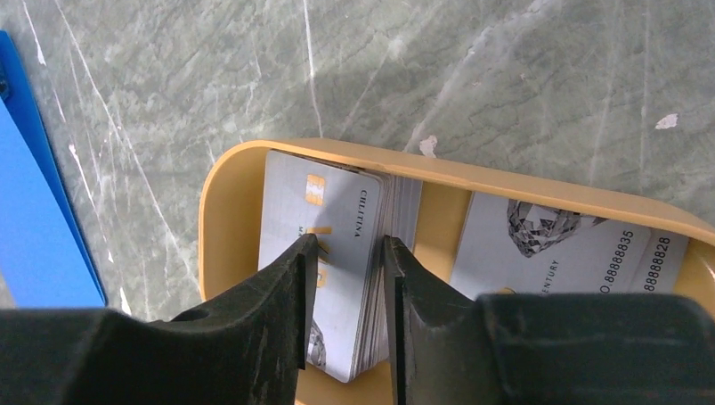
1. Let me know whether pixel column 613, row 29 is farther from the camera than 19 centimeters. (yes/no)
no
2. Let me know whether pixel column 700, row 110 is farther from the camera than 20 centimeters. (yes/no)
no
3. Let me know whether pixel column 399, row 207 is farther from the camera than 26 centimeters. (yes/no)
no
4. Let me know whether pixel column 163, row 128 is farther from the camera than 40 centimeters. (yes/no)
no
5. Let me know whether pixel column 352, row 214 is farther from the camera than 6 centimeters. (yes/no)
yes
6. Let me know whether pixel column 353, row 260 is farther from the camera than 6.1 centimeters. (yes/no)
yes
